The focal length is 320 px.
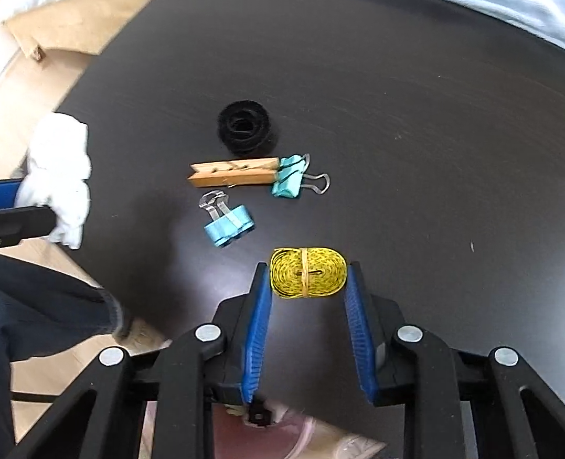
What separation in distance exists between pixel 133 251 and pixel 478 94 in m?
0.290

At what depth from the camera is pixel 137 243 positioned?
0.712 ft

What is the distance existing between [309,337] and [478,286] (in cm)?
10.5

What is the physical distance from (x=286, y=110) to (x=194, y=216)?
4.02 inches

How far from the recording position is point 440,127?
0.663ft

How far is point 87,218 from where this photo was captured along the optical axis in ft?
0.766

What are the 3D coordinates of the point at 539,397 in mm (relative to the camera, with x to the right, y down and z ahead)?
(57, 41, 49)

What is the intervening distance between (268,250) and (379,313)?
11.4cm

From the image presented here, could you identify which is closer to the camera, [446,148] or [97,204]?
[446,148]

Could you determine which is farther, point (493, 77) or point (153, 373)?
point (493, 77)

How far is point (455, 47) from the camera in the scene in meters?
0.223

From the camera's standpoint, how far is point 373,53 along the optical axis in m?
0.233

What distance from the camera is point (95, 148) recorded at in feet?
0.838

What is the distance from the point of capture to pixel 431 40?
0.229 metres

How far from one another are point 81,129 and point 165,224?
91 millimetres

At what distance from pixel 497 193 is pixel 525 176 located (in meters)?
0.030

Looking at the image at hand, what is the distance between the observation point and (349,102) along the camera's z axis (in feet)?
0.726

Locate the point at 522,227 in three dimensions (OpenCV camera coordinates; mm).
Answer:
(157, 3, 170)

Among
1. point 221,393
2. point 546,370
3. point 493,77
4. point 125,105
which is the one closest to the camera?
point 221,393

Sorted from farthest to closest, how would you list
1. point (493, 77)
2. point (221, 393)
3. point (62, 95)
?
point (62, 95) > point (493, 77) > point (221, 393)

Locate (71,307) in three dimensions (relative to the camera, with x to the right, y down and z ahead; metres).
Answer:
(-0.285, 0.113, 0.360)

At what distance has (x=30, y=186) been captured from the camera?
0.131 metres

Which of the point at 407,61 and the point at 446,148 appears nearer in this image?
the point at 446,148
